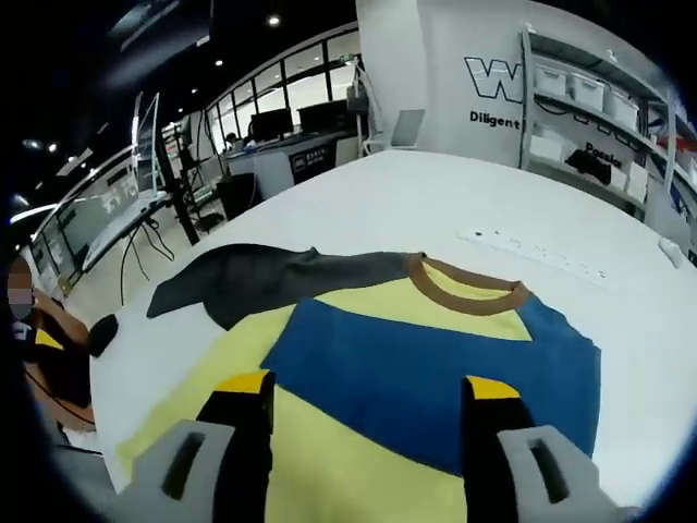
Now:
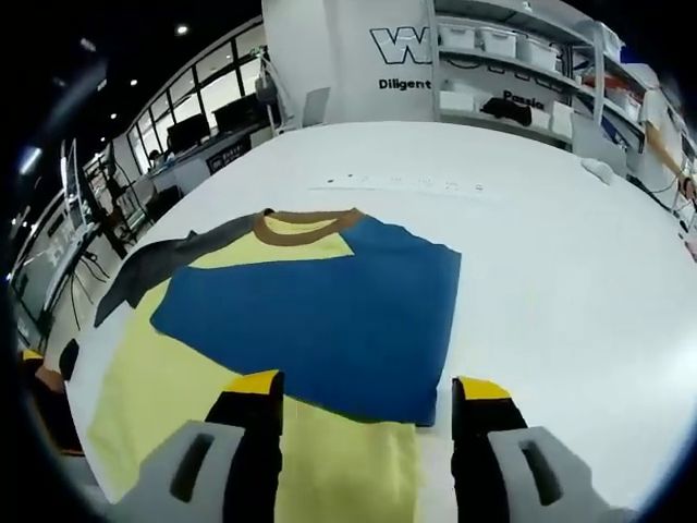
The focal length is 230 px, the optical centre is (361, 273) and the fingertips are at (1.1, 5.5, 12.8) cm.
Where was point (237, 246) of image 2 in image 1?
[389, 292]
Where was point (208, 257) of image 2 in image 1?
[346, 295]
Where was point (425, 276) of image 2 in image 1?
[583, 373]
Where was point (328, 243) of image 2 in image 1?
[504, 320]
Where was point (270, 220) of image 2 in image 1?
[429, 269]
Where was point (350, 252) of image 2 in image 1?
[528, 337]
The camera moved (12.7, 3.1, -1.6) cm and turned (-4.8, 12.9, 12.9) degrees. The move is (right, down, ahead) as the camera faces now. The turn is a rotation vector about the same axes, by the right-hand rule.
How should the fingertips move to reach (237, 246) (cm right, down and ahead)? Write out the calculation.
Match in image 1: (389, 292)
Lens distortion: too large to triangulate
Depth by eye ≈ 24.5 cm
Right of the camera ≈ -14.7 cm
Down from the camera ≈ -3.2 cm
From the fingertips = (right, down, depth) − fingertips = (-14.7, -3.2, 24.5) − (1.1, 5.5, 12.8) = (-15.8, -8.7, 11.7) cm
Between the fingers? no
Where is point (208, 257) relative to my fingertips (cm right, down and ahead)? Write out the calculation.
Match in image 1: (346, 295)
Lens distortion: too large to triangulate
Depth by eye ≈ 23.8 cm
Right of the camera ≈ -18.8 cm
Down from the camera ≈ -1.9 cm
From the fingertips = (right, down, depth) − fingertips = (-18.8, -1.9, 23.8) − (1.1, 5.5, 12.8) = (-19.9, -7.4, 11.0) cm
Between the fingers? no
